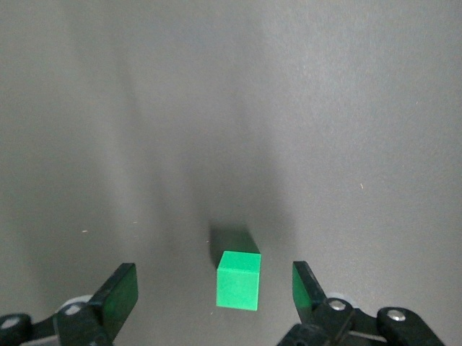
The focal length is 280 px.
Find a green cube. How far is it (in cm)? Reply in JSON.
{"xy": [238, 273], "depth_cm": 22.8}
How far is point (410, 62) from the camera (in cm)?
21.5
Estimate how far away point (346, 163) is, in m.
0.234
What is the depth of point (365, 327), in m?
0.100
